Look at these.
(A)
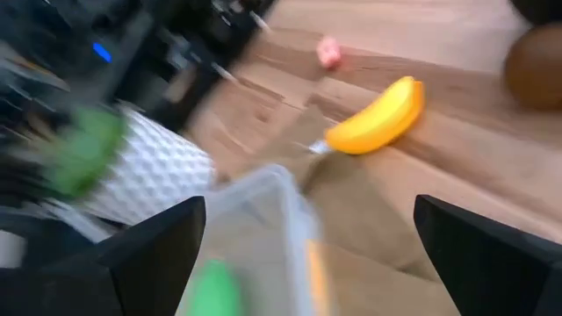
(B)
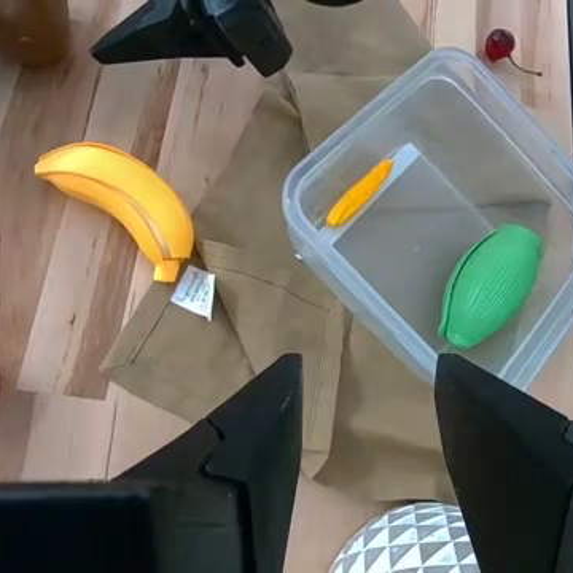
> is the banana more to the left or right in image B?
Left.
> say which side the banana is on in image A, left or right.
Right.
